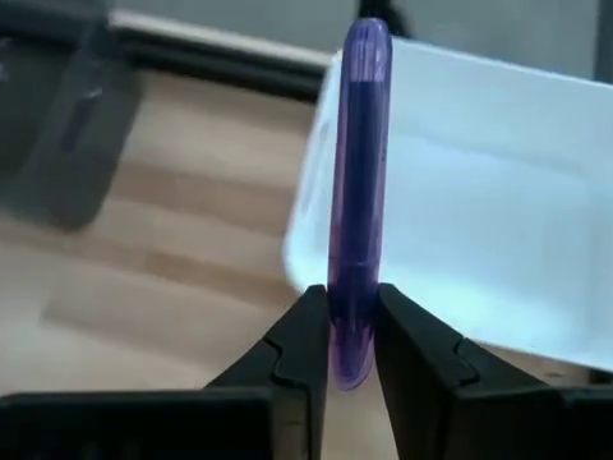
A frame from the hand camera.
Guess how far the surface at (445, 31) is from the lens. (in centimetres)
32 centimetres
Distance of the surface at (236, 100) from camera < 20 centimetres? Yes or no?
no
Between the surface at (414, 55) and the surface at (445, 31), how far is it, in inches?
5 inches
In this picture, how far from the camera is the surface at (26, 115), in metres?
0.28 metres
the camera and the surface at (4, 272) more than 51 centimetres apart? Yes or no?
no
